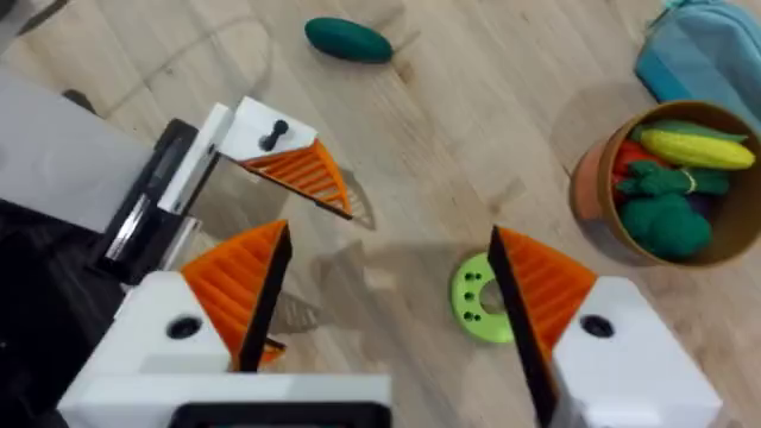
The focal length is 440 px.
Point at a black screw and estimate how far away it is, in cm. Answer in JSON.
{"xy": [276, 132], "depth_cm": 27.0}
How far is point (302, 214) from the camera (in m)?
0.450
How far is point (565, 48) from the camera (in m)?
0.455
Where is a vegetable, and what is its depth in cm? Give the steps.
Position in the image: (347, 39)
Edge pixels: (305, 28), (394, 53)
Apparent span = sqrt((394 - 305)^2 + (53 - 28)^2) = 92 px
Real span ≈ 9.2 cm
Distance from the camera = focal length * real span / apparent span = 440 * 9.2 / 92 = 44.0 cm
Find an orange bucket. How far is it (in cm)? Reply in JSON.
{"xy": [648, 196], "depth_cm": 37.1}
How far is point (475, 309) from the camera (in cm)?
42.6
